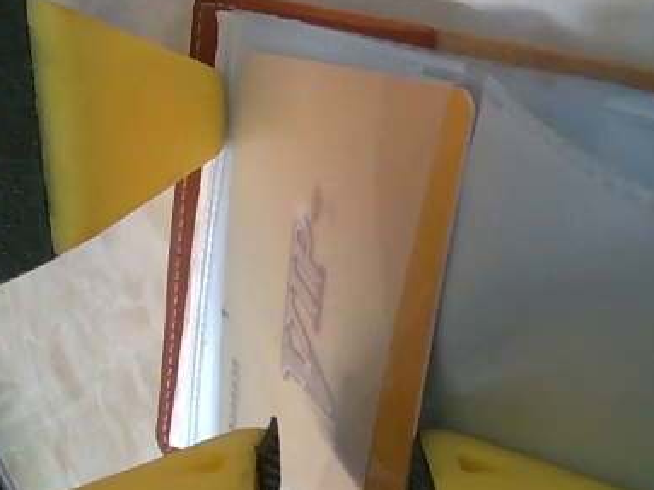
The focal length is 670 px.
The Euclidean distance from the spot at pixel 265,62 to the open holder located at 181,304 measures 6.5 centimetres.
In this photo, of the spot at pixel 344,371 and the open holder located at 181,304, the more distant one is the open holder located at 181,304.
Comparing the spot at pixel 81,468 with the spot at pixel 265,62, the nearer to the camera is the spot at pixel 265,62.
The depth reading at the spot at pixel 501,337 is 8.5 centimetres.
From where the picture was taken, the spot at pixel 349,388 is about 10.4 centimetres away.
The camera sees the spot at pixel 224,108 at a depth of 12.0 centimetres.
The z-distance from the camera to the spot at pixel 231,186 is 12.5 centimetres.
